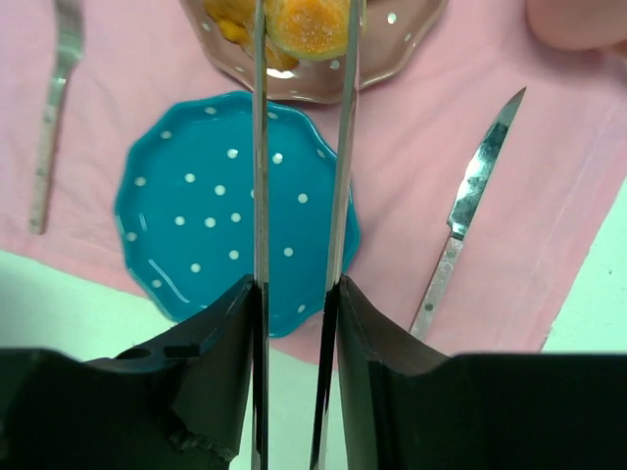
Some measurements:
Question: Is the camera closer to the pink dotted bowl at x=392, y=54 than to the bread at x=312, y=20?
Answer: no

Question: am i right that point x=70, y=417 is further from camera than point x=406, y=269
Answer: no

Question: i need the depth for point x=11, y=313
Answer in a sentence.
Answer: From the viewpoint of this photo, point x=11, y=313 is 366 millimeters away.

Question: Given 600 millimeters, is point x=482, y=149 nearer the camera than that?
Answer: yes

